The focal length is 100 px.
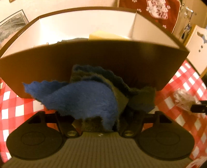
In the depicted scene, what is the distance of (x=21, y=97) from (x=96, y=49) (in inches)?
8.32

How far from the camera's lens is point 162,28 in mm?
162

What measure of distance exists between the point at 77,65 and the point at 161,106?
0.619ft

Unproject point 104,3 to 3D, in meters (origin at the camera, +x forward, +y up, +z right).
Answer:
(0.374, 0.406, 0.022)

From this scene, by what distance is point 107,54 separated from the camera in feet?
0.347

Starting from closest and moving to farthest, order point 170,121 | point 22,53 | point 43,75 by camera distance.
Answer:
point 170,121 → point 22,53 → point 43,75

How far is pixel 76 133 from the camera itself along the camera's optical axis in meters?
0.060

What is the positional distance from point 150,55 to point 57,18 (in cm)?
30.8

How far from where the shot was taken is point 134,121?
7.4cm

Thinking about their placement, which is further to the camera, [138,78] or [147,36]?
[147,36]

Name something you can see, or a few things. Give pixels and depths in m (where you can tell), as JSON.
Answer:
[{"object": "brown box", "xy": [90, 58], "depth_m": 0.108}, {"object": "checked tablecloth", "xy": [11, 103]}, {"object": "yellow sponge", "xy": [103, 35], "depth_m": 0.238}]

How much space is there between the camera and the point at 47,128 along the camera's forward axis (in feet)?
0.195

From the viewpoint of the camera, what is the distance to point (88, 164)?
35 mm

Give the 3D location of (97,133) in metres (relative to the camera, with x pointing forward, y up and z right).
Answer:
(0.061, -0.036, -0.002)

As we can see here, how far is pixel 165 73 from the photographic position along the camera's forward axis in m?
0.145

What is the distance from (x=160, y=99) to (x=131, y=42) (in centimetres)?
16.1

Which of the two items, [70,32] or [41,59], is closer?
[41,59]

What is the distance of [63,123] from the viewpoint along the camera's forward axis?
73 mm
